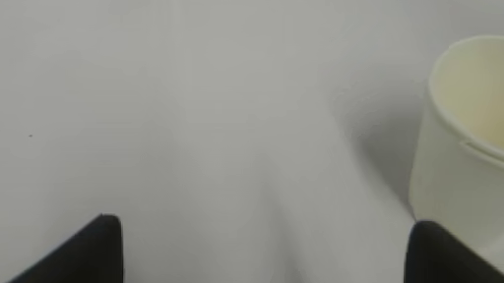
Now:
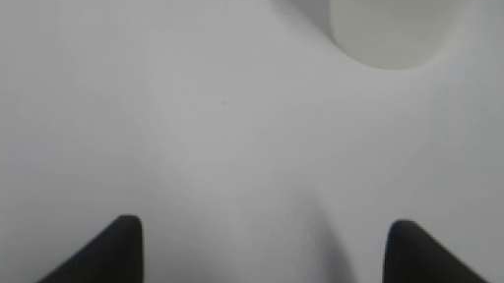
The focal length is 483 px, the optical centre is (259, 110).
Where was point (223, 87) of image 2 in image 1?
[314, 255]
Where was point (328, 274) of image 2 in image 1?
out of view
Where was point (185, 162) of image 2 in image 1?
out of view
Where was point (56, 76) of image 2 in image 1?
[178, 224]
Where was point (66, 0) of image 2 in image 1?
[188, 149]
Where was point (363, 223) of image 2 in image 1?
out of view
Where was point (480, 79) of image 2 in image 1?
out of view
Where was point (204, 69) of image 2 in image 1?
[298, 233]
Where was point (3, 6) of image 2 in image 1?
[138, 149]
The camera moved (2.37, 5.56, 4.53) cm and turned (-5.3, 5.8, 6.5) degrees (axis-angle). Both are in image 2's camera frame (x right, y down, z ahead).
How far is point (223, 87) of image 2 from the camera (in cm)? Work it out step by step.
Same point in image 1: (314, 255)
Lens distortion: small
With the camera's turn undone = (314, 255) rotated by (5.3, -5.8, -6.5) degrees = (277, 202)
Shift in y = 202 − 87 = 115 px
Pixels from centre = 202 − 110 = 92 px
Depth = (focal length × move down − pixels from centre × move ahead) / shift = (483 × 5.56 − 92 × 4.53) / 115 = (2685.48 − 416.76) / 115 = 2268.72 / 115 = 19.7 cm
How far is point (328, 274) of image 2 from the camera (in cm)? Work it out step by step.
Same point in image 1: out of view, so can't triangulate
Estimated depth ≈ 15.1 cm
